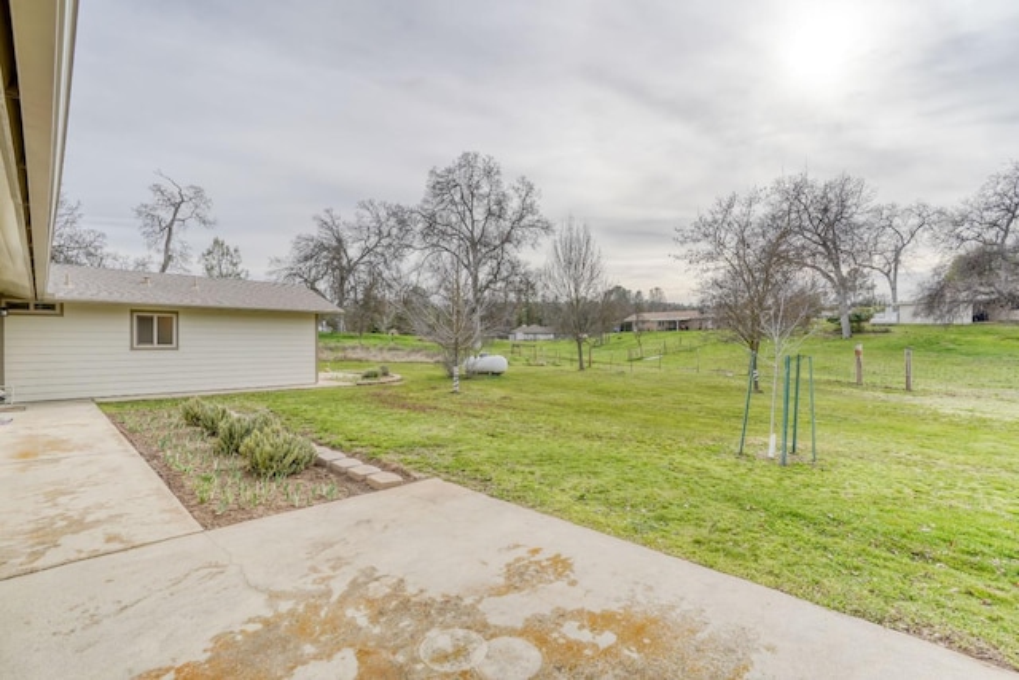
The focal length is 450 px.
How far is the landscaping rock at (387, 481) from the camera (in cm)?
392.0
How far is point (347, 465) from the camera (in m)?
4.418
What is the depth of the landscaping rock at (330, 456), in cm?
471.9
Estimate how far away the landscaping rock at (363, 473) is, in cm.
417.2
